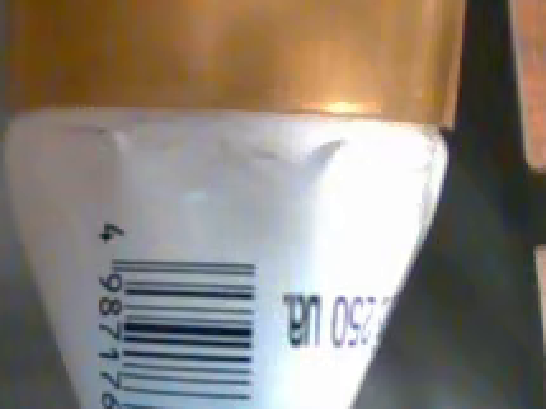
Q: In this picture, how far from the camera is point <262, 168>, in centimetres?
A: about 6.2 cm
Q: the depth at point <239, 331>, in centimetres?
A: about 6.3 cm
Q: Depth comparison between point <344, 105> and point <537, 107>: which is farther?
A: point <537, 107>
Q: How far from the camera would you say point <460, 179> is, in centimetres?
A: about 15.9 cm
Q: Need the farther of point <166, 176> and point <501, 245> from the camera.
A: point <501, 245>
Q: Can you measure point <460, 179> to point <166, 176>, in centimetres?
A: about 10.7 cm
